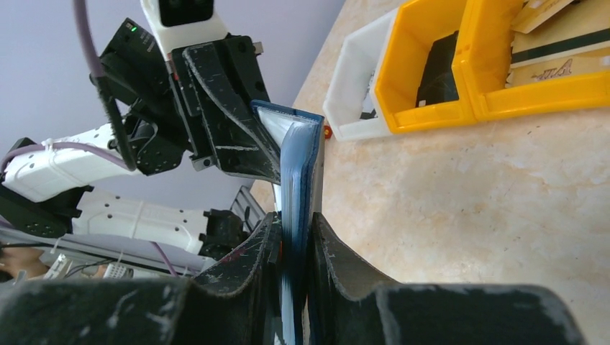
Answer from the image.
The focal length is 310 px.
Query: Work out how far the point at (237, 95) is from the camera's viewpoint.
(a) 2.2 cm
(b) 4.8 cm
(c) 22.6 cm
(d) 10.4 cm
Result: c
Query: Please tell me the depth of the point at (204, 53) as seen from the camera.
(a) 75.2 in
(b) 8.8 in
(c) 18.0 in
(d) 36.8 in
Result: b
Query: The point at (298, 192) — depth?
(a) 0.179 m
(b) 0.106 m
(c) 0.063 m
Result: b
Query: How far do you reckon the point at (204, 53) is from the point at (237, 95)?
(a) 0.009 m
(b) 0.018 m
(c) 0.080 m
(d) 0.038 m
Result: d
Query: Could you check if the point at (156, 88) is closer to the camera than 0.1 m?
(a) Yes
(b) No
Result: b
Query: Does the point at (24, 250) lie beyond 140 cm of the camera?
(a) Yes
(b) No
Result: b
